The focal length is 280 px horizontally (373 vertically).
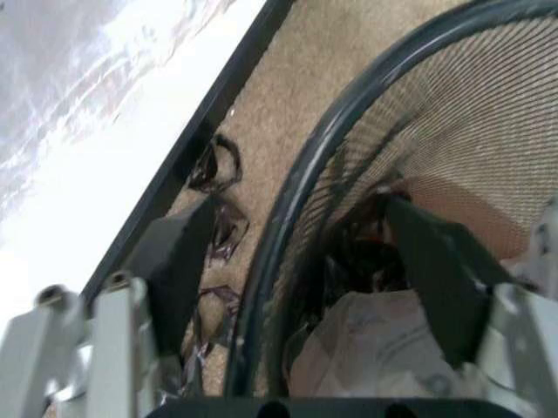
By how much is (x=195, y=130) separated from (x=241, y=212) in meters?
0.090

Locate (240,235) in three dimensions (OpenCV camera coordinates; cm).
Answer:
(-4.5, 2.2, 34.0)

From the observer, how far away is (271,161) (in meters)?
0.355

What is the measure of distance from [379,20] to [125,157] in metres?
0.357

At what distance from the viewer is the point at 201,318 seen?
0.325 metres

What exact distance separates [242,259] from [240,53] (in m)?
0.177

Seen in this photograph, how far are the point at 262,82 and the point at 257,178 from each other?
9.8 cm

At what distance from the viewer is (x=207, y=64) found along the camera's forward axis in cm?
28.3

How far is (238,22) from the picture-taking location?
291 mm

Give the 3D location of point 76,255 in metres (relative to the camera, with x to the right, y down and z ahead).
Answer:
(-0.178, 0.029, 0.248)

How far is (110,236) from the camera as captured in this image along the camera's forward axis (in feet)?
0.804

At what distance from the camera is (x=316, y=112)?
37.1 centimetres

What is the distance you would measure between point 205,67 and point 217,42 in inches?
0.95

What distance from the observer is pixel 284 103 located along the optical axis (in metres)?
0.368

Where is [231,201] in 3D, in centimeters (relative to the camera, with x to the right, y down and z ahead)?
(-5.6, -0.9, 34.5)

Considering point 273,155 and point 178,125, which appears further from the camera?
point 273,155

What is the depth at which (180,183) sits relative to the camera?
1.056 feet

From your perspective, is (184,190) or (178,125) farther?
(184,190)

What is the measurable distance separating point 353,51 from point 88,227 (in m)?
0.353

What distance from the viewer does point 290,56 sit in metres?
0.380

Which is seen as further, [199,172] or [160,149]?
[199,172]
